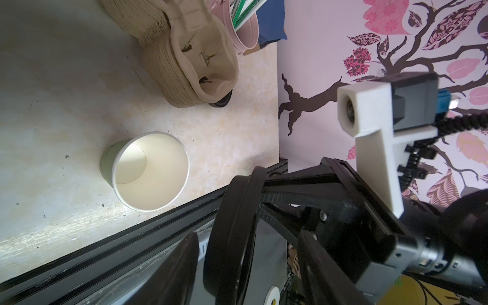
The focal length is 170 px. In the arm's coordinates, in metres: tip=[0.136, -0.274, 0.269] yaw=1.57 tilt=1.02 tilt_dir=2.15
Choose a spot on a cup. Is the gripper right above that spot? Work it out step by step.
Cup: at (150, 172)
Going straight down, the gripper lands at: (99, 185)
Gap right in the image ≈ 0.058 m
Gap up in the image ≈ 0.014 m
Image right, in the arm's axes = (cos(yaw), sin(yaw)) = (cos(1.57), sin(1.57)) = (0.001, 1.000)
Image up, in the arm's axes = (-sin(yaw), cos(yaw)) = (-1.000, 0.001)
Move = gap right × image right + gap up × image up = 0.058 × (0.001, 1.000) + 0.014 × (-1.000, 0.001) = (-0.014, 0.058) m
New position = tip + move = (0.136, -0.274) + (-0.014, 0.058) = (0.122, -0.216) m
Distance to move = √((-0.014)² + 0.058²) = 0.060 m
Lined up (within 0.02 m)? 0.060 ≥ 0.02, so no
